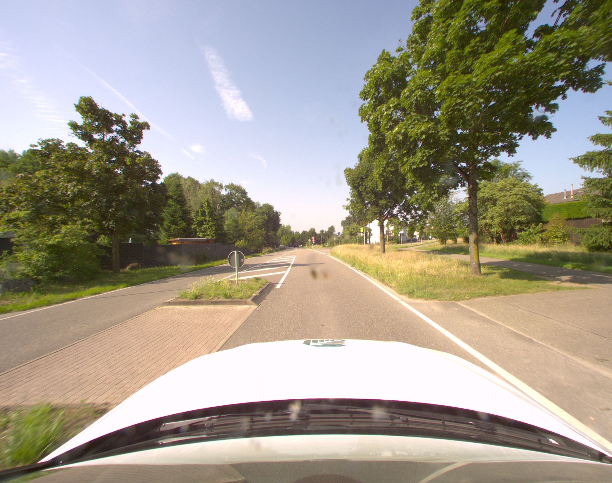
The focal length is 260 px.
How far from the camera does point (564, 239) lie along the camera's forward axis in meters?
19.3

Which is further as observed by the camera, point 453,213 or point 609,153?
point 453,213

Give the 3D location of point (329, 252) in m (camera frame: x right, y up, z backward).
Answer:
(2.75, -1.25, -29.48)

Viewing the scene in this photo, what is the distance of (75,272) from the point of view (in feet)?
36.1

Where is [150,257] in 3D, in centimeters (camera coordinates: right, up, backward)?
(-1071, -107, -1858)

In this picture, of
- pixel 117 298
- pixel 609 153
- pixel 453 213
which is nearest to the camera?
pixel 117 298

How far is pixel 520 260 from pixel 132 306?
15.5m

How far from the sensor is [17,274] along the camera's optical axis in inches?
394

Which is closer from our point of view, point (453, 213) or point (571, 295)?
point (571, 295)

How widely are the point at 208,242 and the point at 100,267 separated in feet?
41.4

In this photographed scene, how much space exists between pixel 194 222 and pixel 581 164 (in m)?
33.1

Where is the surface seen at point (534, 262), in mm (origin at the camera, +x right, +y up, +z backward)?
(10567, -949, -11277)

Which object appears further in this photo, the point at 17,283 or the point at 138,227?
the point at 138,227

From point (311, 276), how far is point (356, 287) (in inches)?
116

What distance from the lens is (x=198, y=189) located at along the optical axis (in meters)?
53.8

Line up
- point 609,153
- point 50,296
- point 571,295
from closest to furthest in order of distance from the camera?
point 571,295 → point 50,296 → point 609,153

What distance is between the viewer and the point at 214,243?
27.6m

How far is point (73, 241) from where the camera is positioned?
11274 millimetres

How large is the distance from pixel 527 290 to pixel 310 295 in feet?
17.6

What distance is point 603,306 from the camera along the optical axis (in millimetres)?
4383

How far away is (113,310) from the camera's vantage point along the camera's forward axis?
612 cm

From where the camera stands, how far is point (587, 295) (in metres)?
5.15

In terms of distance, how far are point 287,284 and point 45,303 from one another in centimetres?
665
